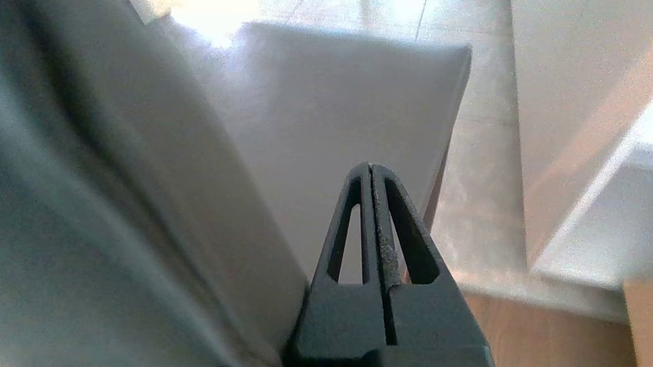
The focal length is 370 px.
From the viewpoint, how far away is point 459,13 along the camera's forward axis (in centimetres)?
164.3

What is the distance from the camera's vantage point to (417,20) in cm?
163.4

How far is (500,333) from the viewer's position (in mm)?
730

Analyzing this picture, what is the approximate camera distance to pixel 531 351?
701mm

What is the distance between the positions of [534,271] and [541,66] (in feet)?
1.74

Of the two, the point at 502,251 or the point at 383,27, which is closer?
the point at 502,251

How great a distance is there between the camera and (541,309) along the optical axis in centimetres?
75.2

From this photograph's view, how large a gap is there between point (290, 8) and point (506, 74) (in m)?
1.08

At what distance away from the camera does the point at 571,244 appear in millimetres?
715

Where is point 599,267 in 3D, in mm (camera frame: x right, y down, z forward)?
(533, 163, 682)

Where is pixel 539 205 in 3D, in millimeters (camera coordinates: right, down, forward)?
(436, 44, 724)

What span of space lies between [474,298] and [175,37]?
29.06 inches

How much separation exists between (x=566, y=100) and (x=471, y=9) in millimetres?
1195

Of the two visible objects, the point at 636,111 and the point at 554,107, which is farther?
the point at 554,107

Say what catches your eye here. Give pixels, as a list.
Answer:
- seat (344, 124)

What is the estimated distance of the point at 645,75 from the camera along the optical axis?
0.41 metres

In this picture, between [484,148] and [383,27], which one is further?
[383,27]

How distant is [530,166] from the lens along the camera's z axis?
840 mm
